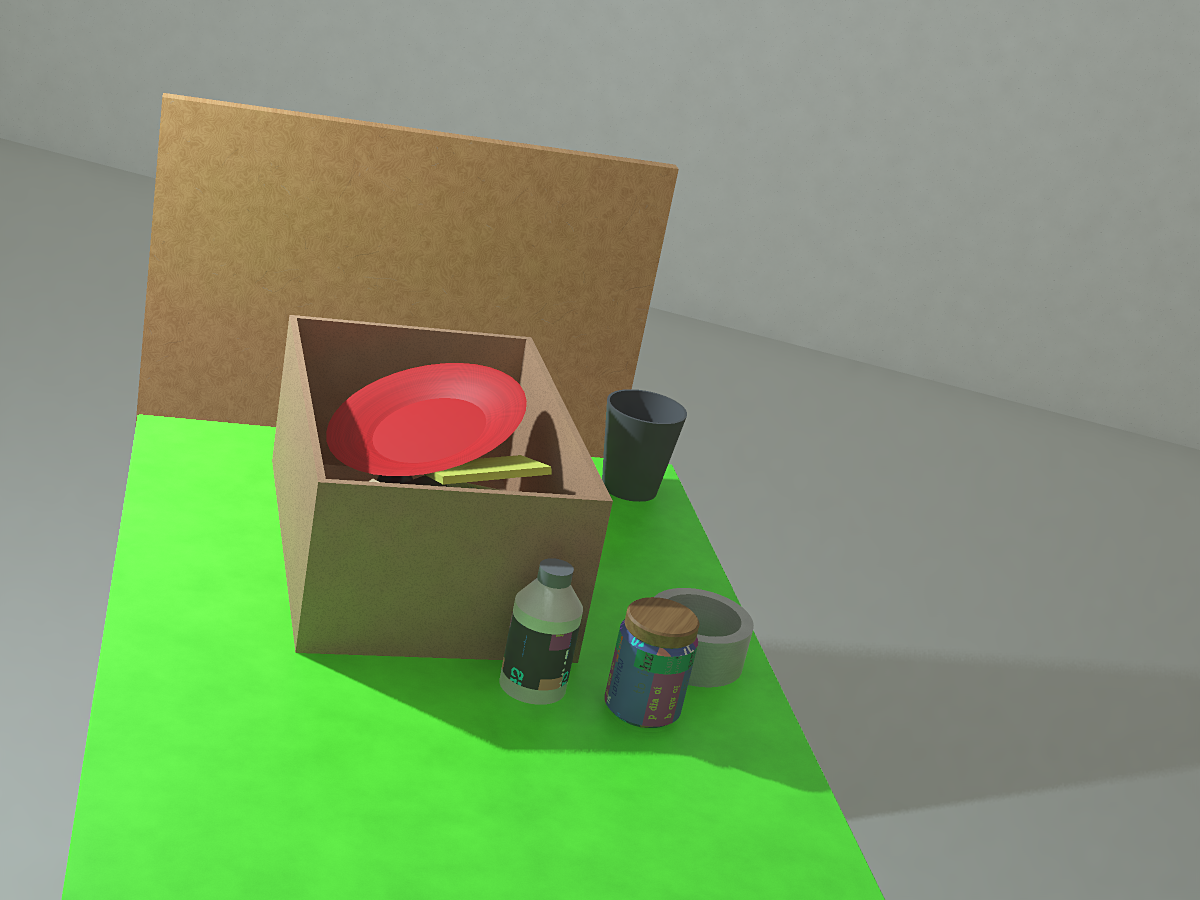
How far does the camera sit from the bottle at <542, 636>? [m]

1.4

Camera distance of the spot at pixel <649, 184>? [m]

2.1

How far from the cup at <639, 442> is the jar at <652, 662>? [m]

0.4

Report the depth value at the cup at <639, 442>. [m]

1.8

